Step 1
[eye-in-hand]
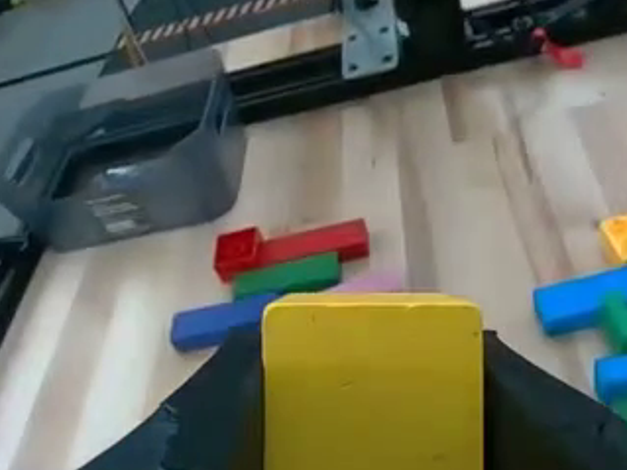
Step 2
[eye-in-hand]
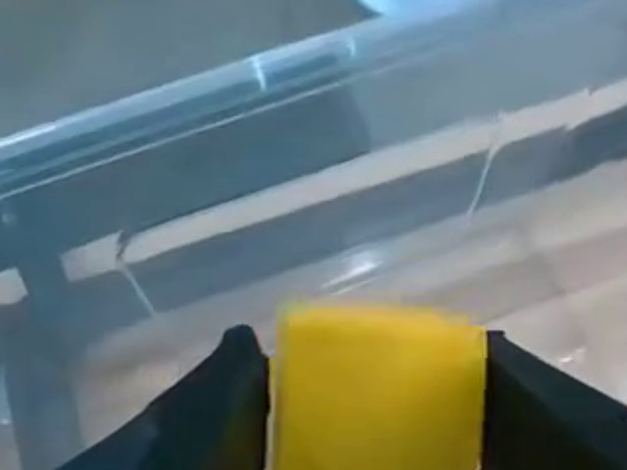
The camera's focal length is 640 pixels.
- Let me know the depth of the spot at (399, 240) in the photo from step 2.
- Seen from the camera, the spot at (399, 240) in the photo from step 2 lies at a depth of 11.6 inches.
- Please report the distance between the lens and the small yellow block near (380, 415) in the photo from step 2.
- The range from the camera to the small yellow block near (380, 415) in the photo from step 2 is 3.5 inches.
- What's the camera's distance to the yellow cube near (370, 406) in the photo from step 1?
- The yellow cube near (370, 406) in the photo from step 1 lies at roughly 3.3 inches from the camera.
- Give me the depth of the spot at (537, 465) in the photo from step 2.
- Looking through the camera, the spot at (537, 465) in the photo from step 2 is about 3.0 inches away.
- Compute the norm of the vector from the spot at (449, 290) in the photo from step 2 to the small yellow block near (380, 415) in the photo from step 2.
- In the real scene, the spot at (449, 290) in the photo from step 2 and the small yellow block near (380, 415) in the photo from step 2 are separated by 8.1 inches, point to point.
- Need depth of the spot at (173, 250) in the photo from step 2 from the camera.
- The z-distance from the camera to the spot at (173, 250) in the photo from step 2 is 11.5 inches.
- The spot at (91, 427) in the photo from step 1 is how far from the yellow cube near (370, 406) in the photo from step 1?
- The direct distance between the yellow cube near (370, 406) in the photo from step 1 and the spot at (91, 427) in the photo from step 1 works out to 14.4 inches.
